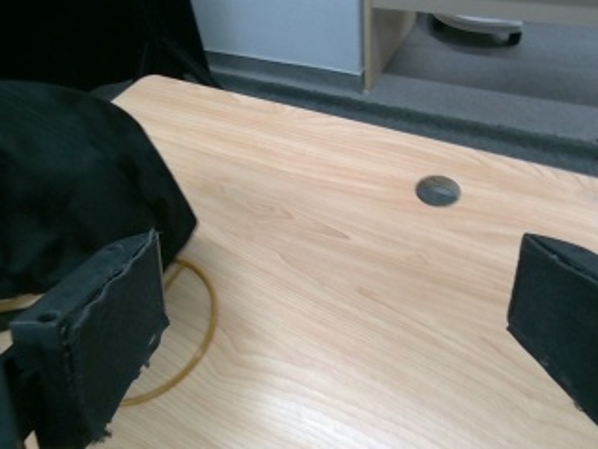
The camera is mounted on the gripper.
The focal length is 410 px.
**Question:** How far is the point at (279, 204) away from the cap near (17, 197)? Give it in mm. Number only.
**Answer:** 300

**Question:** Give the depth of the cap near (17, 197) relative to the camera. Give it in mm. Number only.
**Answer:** 207

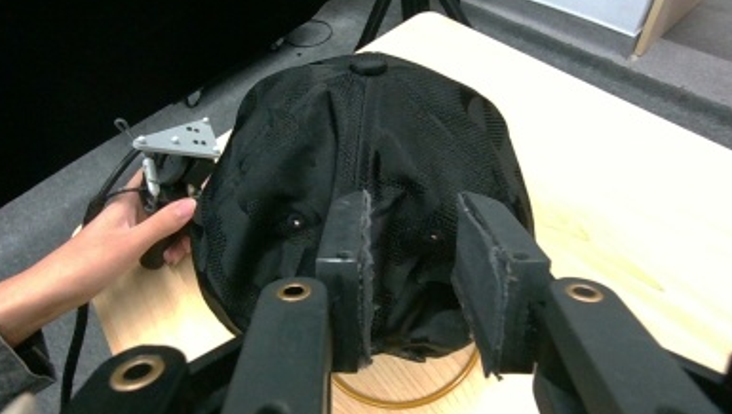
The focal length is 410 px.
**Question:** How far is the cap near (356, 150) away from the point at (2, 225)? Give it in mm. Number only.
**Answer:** 1835

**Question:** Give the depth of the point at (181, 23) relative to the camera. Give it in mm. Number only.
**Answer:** 1421

